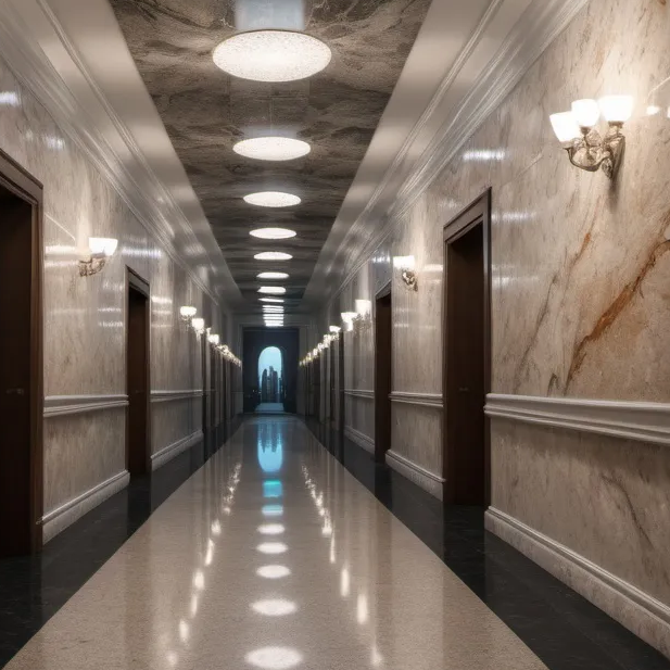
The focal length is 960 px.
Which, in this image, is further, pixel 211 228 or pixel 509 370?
pixel 211 228

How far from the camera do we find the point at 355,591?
5.27 m

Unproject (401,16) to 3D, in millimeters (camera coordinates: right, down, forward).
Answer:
(434, -2089, 6280)

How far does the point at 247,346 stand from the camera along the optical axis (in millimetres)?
40227

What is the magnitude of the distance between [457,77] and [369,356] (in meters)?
8.40

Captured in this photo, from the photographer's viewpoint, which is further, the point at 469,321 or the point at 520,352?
the point at 469,321

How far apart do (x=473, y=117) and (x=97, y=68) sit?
120 inches

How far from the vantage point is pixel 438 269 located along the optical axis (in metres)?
9.52

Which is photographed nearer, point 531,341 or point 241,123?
point 531,341

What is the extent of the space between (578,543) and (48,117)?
4.75 m

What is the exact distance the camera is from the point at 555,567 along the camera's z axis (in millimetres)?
5780

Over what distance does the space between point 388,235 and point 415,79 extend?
575 centimetres

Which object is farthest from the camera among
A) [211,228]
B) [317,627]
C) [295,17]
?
[211,228]

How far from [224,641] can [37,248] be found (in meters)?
3.45

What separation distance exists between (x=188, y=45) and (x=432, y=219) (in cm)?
390

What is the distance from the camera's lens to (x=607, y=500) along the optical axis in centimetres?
498

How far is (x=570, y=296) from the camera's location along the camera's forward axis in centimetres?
554

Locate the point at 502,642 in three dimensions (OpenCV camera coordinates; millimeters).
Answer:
(721, 1333, 4341)

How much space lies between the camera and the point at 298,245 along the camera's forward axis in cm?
1738

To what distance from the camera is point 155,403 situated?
1310cm

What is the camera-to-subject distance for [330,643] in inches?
167

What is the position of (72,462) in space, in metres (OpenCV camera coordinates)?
(-2.19, 1.06, 7.94)

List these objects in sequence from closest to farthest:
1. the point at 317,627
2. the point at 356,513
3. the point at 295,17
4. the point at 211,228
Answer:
1. the point at 317,627
2. the point at 295,17
3. the point at 356,513
4. the point at 211,228
